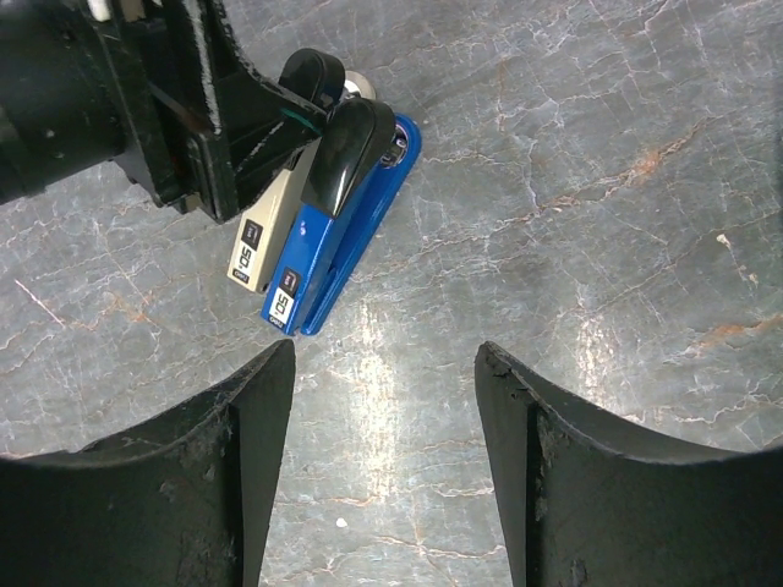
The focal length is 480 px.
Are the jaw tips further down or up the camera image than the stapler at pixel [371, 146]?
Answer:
down
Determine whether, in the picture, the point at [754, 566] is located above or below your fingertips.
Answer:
below
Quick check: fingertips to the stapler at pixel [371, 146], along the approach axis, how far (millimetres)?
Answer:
131
